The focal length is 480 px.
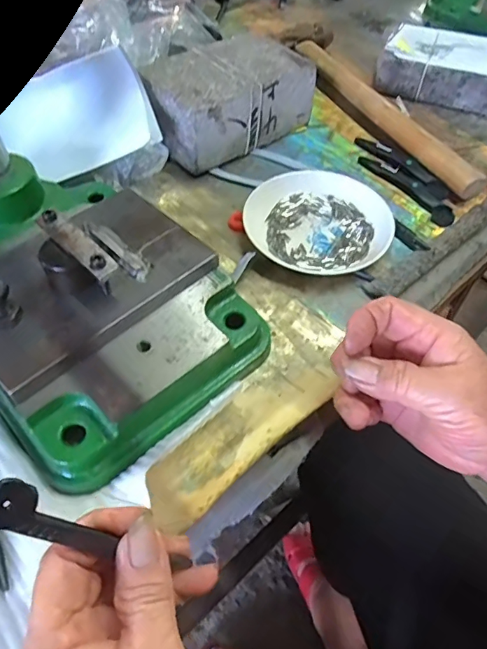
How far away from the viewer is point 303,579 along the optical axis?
69.1 centimetres

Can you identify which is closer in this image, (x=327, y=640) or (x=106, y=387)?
(x=106, y=387)

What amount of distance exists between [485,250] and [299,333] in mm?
183

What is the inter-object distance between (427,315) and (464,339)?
0.074 feet

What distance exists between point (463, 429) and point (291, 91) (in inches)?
13.83

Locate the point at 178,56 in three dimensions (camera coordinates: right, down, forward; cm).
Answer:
(-6.1, -25.0, 44.7)

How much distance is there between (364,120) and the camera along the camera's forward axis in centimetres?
48.8

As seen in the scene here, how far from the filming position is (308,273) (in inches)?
14.17

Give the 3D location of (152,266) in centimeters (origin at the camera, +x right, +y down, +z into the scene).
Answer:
(-5.8, -3.7, 30.5)

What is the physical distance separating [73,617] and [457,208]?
404 millimetres

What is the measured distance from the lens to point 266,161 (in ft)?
1.502

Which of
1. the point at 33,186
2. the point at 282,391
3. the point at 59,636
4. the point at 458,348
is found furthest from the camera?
the point at 33,186

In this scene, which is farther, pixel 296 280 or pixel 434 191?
pixel 434 191

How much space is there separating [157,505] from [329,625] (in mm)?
502

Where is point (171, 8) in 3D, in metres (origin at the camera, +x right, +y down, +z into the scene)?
(-0.076, -0.333, 0.504)

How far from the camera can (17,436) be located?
27.6cm

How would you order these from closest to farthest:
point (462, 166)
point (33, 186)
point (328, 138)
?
point (33, 186) → point (462, 166) → point (328, 138)

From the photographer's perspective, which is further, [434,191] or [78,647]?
[434,191]

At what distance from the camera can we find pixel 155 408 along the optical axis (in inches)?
10.59

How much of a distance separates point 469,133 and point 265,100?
218 mm

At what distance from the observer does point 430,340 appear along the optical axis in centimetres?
25.6

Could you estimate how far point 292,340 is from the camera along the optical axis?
336 millimetres

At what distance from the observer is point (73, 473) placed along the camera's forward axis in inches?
10.37
